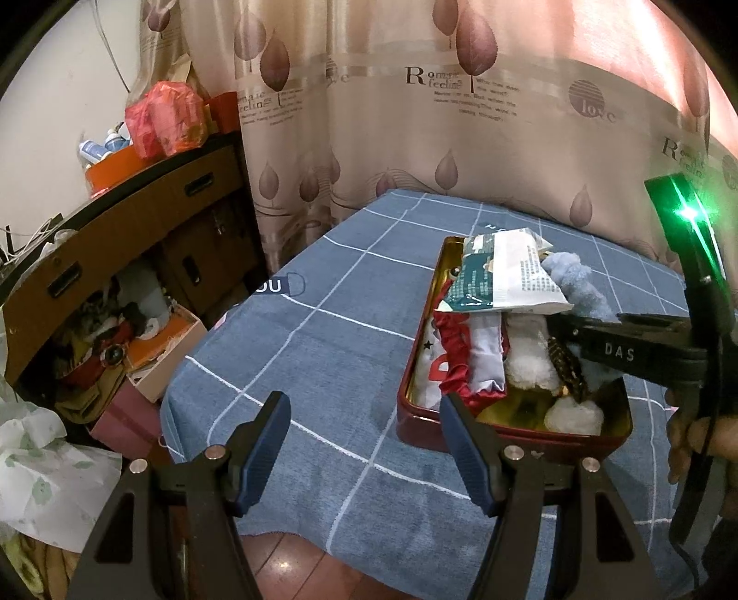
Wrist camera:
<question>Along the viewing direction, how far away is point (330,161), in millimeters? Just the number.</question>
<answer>565</answer>
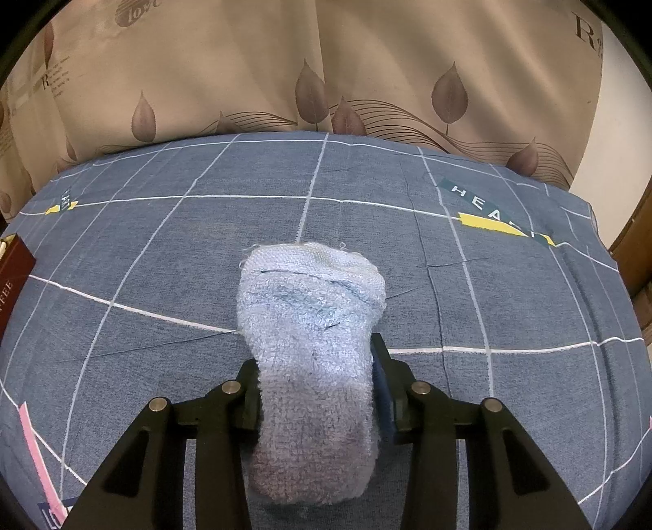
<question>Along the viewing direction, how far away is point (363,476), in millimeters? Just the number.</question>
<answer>67</answer>
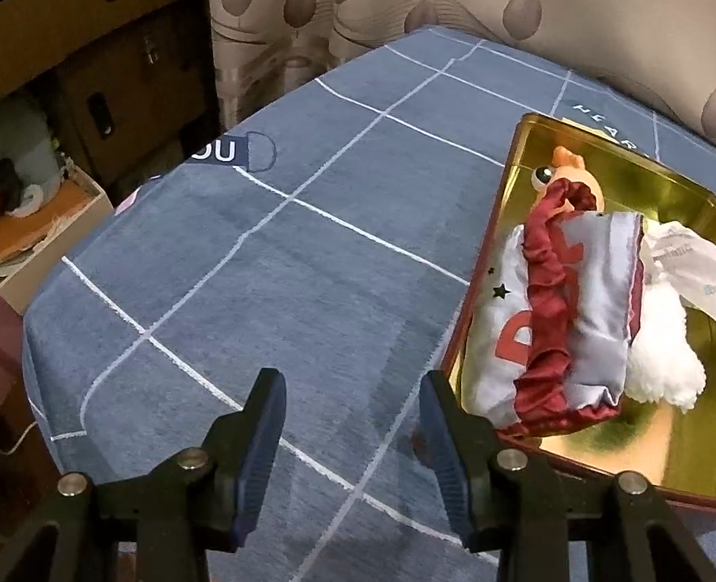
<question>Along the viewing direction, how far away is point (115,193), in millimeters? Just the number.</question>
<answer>715</answer>
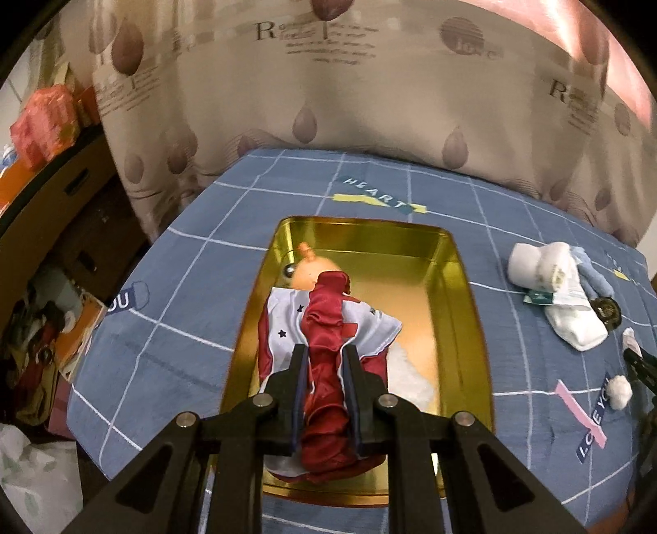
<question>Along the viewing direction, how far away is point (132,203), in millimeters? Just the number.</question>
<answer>469</answer>
